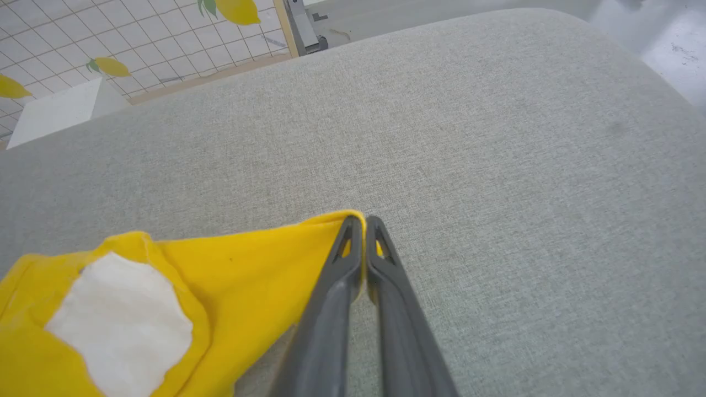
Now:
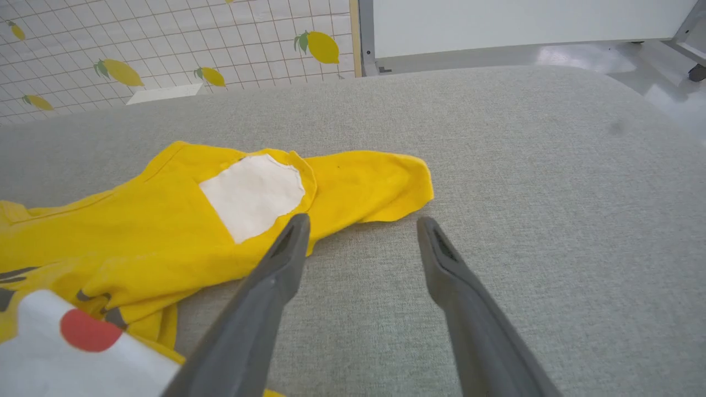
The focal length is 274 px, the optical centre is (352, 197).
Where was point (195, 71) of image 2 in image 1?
[88, 65]
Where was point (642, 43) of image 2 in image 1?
out of view
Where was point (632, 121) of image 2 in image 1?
[612, 89]
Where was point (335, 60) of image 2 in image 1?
[255, 20]
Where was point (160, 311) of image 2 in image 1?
out of view
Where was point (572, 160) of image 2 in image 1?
[550, 167]
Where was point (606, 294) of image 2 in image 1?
[605, 369]
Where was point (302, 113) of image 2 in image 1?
[199, 148]
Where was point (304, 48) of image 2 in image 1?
[213, 11]
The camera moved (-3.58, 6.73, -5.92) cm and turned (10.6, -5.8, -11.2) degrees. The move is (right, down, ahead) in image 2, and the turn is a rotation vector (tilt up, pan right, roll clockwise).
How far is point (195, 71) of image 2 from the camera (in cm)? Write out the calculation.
In image 1: (88, 65)
Lens distortion: too large to triangulate
Depth by eye: about 77.9 cm
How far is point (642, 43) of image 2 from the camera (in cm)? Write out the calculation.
In image 1: out of view, so can't triangulate
Depth by eye: about 98.1 cm
